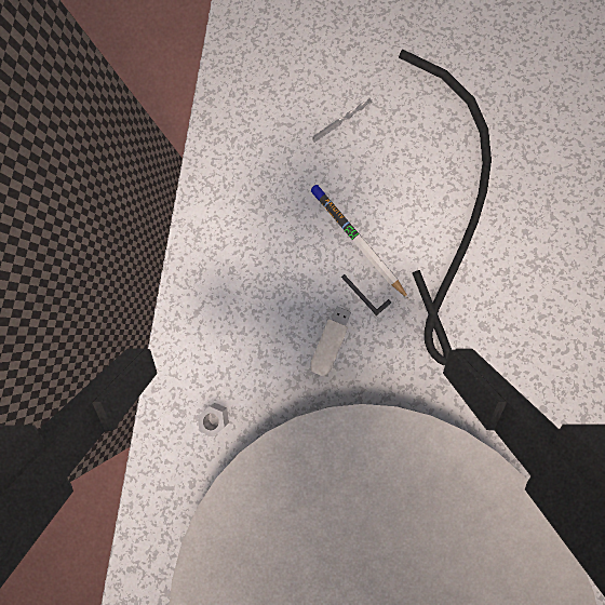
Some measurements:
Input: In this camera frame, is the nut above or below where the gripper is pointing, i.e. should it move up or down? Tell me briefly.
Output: Looks like down.
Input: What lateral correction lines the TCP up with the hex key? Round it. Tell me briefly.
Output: Roughly 5 centimetres to the right.
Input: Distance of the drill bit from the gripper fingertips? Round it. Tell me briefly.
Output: Around 22 centimetres, I'd say.
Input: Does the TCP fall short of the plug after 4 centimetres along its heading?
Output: yes
